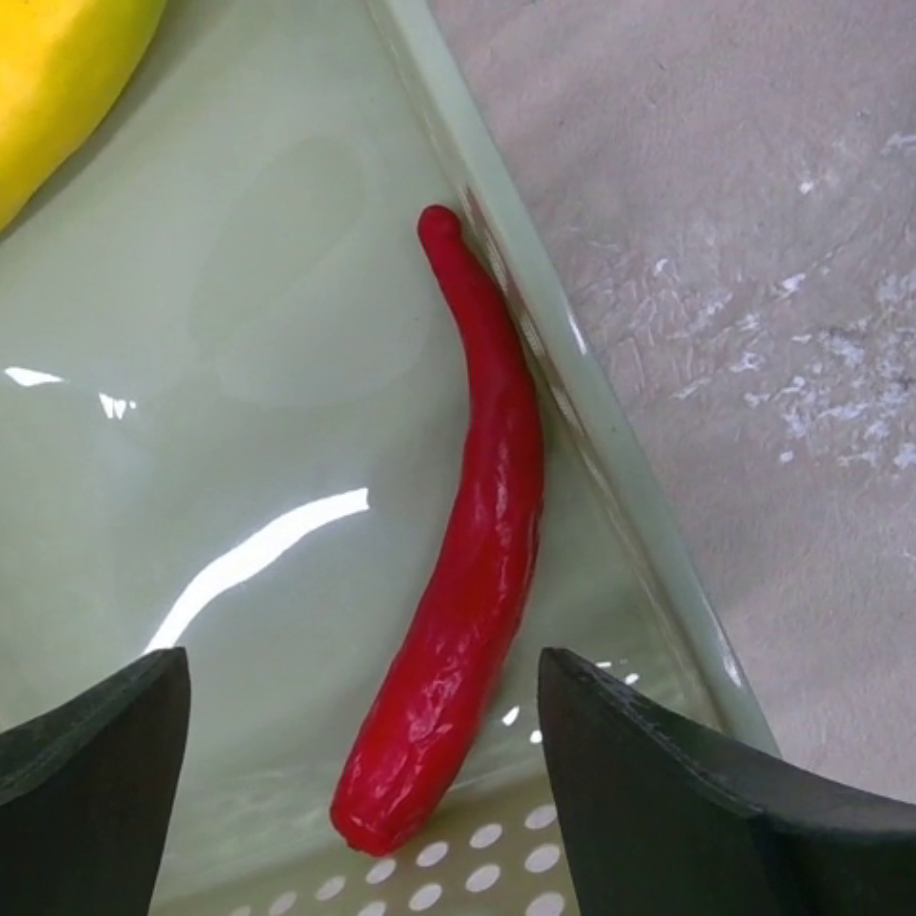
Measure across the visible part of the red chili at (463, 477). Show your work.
Real size ≈ 13.6 cm
Opposite edges: (410, 838), (493, 282)
Apparent size = sqrt((493 - 410)^2 + (838 - 282)^2) = 562 px
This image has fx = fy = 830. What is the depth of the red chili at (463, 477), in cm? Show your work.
Distance from the camera = focal length * real size / apparent size = 830 * 13.6 / 562 = 20.1 cm
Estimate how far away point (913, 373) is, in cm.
18.9
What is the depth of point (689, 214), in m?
0.195
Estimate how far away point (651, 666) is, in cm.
20.8
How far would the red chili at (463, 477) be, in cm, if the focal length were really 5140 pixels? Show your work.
Distance from the camera = focal length * real size / apparent size = 5140 * 13.6 / 562 = 124.4 cm
